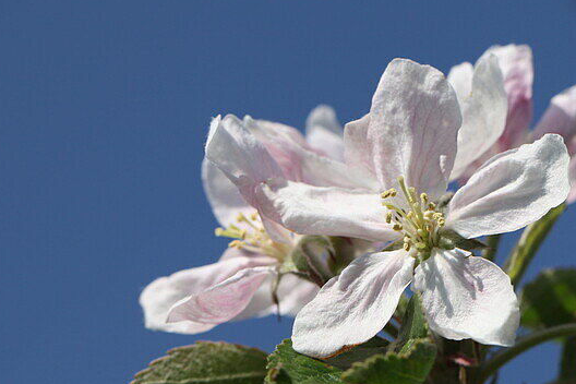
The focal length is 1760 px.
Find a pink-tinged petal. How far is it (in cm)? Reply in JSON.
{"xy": [414, 127], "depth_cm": 23.8}
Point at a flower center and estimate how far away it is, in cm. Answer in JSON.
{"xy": [412, 218], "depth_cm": 24.2}
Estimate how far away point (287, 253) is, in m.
0.250
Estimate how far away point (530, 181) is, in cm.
23.5
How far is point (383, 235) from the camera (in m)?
0.240
